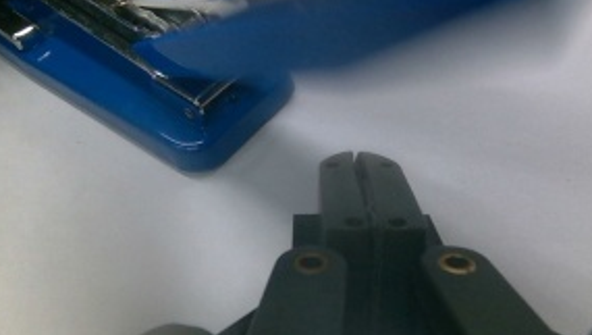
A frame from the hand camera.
Prompt: Is distance camera to pixel x=92, y=240 smaller than 6.4 centimeters?
Response: No

Prompt: Is distance camera to pixel x=237, y=65 smaller than 6 centimeters?
Response: No

Prompt: Is distance camera to pixel x=320, y=96 smaller than 30 centimeters?
Response: Yes

Prompt: Is distance camera to pixel x=543, y=229 smaller than 20 centimeters?
Response: Yes

Prompt: Is distance camera to pixel x=572, y=229 smaller than 4.7 centimeters?
Response: No

Prompt: Is distance camera to pixel x=401, y=196 smaller than 6 centimeters?
Response: No

Prompt: I'd like the distance from the camera to pixel x=237, y=240. No need to be exact. Tell me briefly.
Response: About 12 centimeters from the camera.

Prompt: Estimate the true distance between pixel x=237, y=65 and pixel x=92, y=240. No need to be exact. Tell me briefly.
Response: 6 centimeters or so.

